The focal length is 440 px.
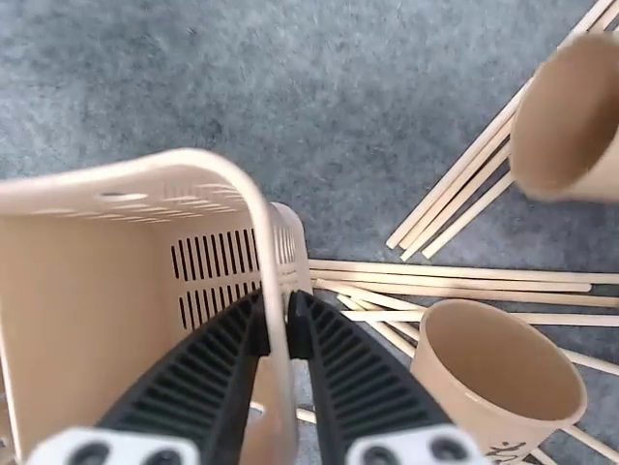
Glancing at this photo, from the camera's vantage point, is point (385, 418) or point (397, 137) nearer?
point (385, 418)

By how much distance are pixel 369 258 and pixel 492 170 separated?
8.1 cm

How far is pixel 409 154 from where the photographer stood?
0.240m

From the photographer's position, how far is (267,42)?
235mm

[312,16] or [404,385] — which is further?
[312,16]

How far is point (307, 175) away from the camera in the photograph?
0.244 meters

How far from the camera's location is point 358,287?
24.5 cm

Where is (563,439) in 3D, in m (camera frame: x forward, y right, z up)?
(0.260, 0.152, -0.124)

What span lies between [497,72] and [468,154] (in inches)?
1.76

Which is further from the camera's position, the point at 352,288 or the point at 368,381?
the point at 352,288

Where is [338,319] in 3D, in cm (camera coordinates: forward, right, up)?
(11.7, 0.9, -2.4)

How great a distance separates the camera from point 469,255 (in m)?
0.246

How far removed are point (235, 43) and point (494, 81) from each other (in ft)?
0.456

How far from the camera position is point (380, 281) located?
0.798ft

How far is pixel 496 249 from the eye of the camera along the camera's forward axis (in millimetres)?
246

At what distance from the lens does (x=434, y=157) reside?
0.239m

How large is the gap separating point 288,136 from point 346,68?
47mm
